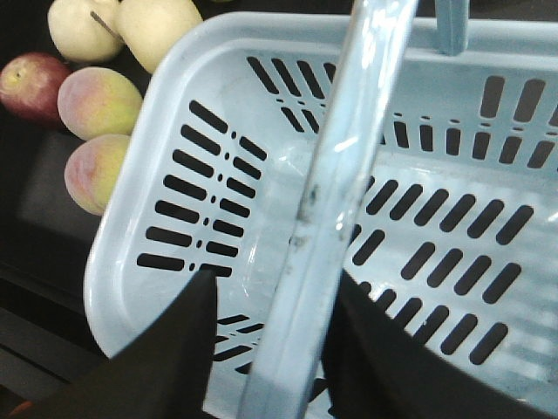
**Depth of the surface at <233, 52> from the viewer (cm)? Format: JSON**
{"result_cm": 25.7}

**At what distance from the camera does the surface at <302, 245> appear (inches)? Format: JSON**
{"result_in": 3.5}

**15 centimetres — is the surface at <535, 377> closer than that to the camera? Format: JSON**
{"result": false}

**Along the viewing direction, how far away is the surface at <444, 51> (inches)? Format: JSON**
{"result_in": 7.9}

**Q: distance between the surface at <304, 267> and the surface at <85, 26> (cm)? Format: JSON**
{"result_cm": 43.2}

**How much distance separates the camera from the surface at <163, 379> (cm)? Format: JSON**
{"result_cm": 6.8}

